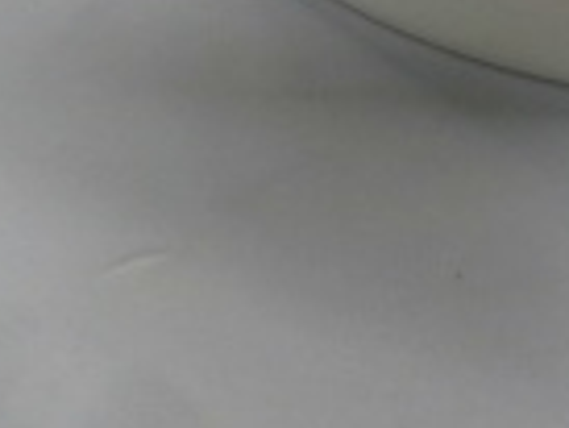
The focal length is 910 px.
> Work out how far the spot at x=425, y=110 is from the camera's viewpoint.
Maybe 13.7 cm.
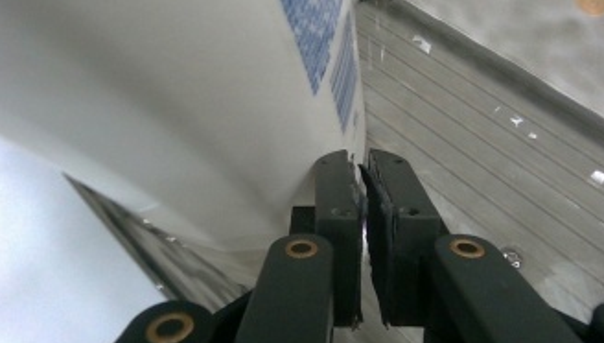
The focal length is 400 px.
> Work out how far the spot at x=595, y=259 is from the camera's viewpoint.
Maybe 14.0 cm.
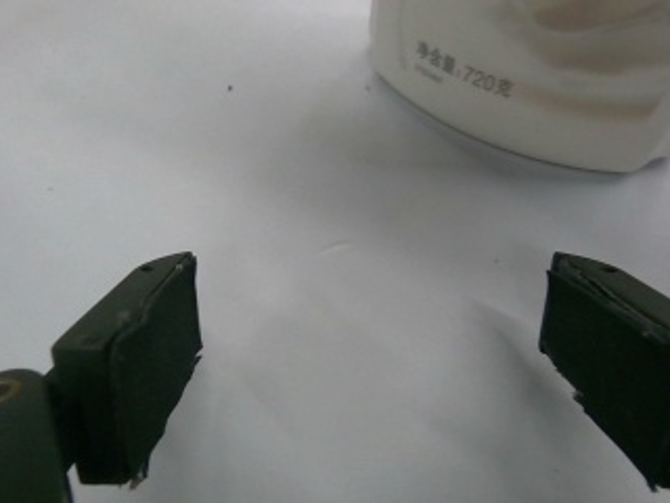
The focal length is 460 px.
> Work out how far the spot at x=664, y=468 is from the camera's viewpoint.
Maybe 6.4 cm.
